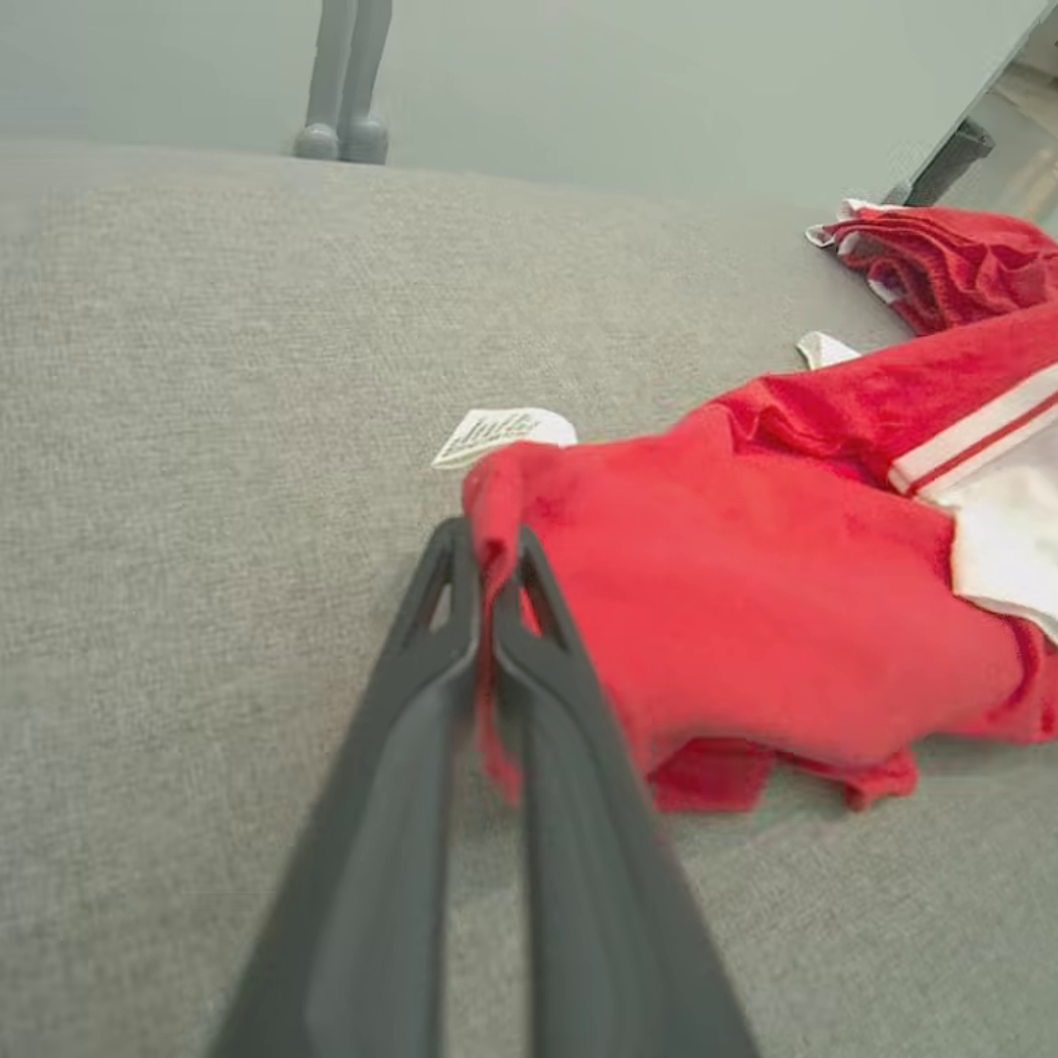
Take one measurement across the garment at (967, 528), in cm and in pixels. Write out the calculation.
Physical span ≈ 13.2 cm
Edges: (914, 342), (1028, 741)
Span in pixels = √((1028 − 914)² + (741 − 342)²) = 415 px
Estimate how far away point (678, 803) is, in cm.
18.5
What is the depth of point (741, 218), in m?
0.466
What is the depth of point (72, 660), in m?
0.161
